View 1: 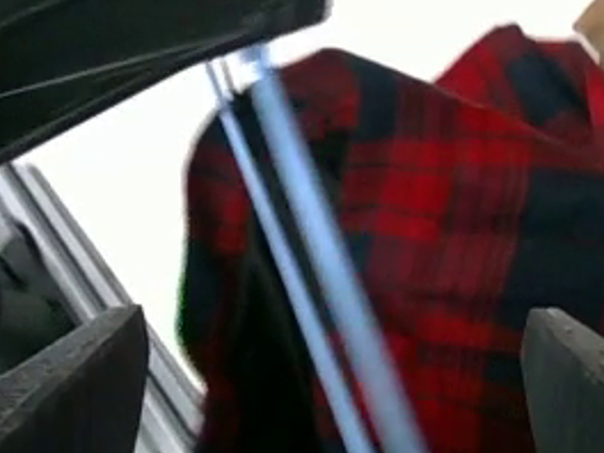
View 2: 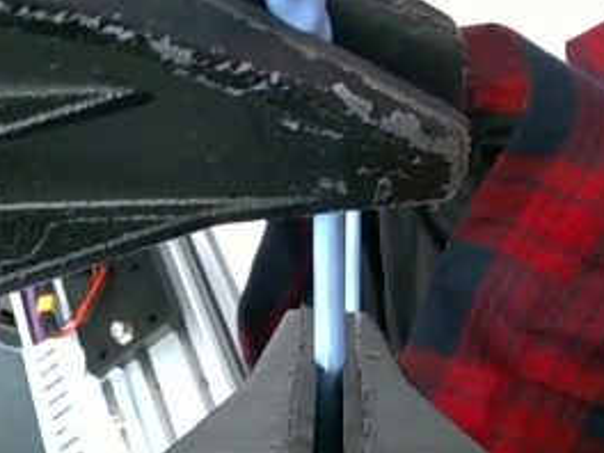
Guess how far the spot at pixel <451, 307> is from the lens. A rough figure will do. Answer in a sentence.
Looking through the camera, the spot at pixel <451, 307> is about 284 mm away.

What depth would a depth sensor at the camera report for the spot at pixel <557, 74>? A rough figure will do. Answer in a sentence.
The camera depth at the spot at pixel <557, 74> is 275 mm.

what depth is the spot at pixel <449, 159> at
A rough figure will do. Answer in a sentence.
The spot at pixel <449, 159> sits 91 mm from the camera.

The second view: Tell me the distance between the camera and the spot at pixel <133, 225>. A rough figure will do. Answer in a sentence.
The spot at pixel <133, 225> lies at roughly 103 mm from the camera.

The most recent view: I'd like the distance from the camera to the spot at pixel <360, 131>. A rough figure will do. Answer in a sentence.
The distance from the camera to the spot at pixel <360, 131> comes out to 85 mm.

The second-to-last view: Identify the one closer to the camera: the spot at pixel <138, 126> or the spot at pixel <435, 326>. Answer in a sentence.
Comparing how far the spot at pixel <138, 126> and the spot at pixel <435, 326> are from the camera, the nearer is the spot at pixel <435, 326>.

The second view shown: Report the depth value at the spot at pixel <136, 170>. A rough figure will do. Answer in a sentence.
In camera coordinates, the spot at pixel <136, 170> has a depth of 93 mm.

